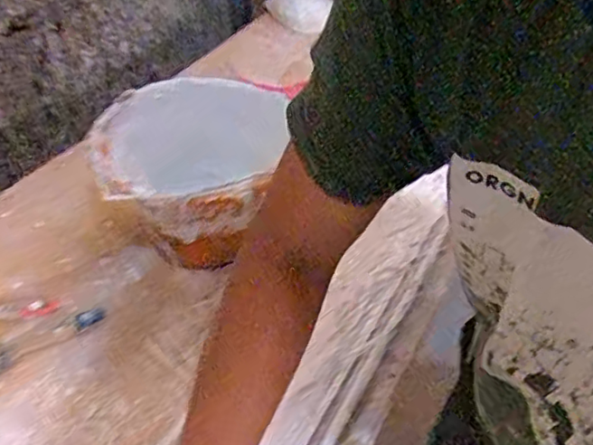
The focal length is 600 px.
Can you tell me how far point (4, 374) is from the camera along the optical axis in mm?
634

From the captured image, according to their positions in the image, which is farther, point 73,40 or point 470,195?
point 73,40

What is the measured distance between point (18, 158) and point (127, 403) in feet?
3.395

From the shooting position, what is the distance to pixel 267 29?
1.188 m

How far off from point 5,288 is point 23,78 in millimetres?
806

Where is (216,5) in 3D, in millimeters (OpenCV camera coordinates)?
(-239, -646, 1771)

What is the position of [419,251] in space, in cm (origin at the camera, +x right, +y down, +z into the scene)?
(15.3, 3.7, 75.2)

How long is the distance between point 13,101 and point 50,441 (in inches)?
39.74

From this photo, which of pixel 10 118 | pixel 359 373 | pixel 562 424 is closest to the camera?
pixel 562 424

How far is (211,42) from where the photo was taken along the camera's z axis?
184.4cm

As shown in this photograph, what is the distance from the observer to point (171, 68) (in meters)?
1.776

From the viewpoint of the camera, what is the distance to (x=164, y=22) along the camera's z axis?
1.671 metres

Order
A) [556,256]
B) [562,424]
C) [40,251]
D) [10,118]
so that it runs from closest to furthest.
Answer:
1. [556,256]
2. [562,424]
3. [40,251]
4. [10,118]

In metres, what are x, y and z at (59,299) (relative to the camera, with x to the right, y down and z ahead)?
(-0.289, 0.094, 0.714)

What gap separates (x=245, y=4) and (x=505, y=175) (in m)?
1.704

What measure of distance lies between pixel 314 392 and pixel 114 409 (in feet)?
0.697

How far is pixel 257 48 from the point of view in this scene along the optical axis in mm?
1142

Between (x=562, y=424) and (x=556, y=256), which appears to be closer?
(x=556, y=256)

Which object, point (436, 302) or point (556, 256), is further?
point (436, 302)

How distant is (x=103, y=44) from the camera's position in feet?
4.996

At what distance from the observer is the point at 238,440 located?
0.452 meters

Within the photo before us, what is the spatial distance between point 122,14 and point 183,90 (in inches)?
34.67

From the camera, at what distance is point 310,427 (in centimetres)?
57.3
